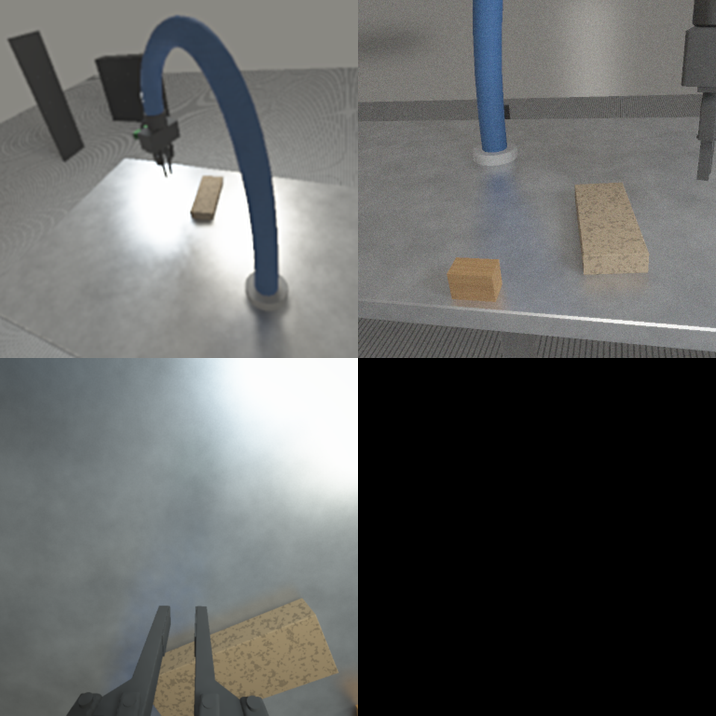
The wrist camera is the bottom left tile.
Prompt: Which object lies further away from the lens, point column 121, row 608 or point column 77, row 494? Use a full sentence.
Response: Of point column 121, row 608 and point column 77, row 494, the one farther from the camera is point column 121, row 608.

Prompt: What's farther from the viewpoint: point column 248, row 428 or point column 25, row 553? Use a full sentence.
Response: Checking point column 248, row 428 against point column 25, row 553, the farther from the camera turns out to be point column 25, row 553.

Prompt: Hey, which is nearer the camera, point column 59, row 712 or point column 43, row 521? Use a full sentence.
Response: Measured from the camera, the closer of point column 59, row 712 and point column 43, row 521 is point column 43, row 521.

Prompt: Q: distance between the box at column 251, row 659 and point column 25, row 553 (millimetres)? Use a full sentence.
Response: The straight-line distance between the box at column 251, row 659 and point column 25, row 553 is 234 mm.

Prompt: Could you work out the distance between point column 95, row 508 and point column 121, row 608 (millimetres)? Use a full sentence.
Response: The 3D distance between point column 95, row 508 and point column 121, row 608 comes to 103 mm.

Prompt: the depth at the box at column 251, row 659 (millimetres)? Use a full sentence.
Response: The distance between the lens and the box at column 251, row 659 is 202 mm.

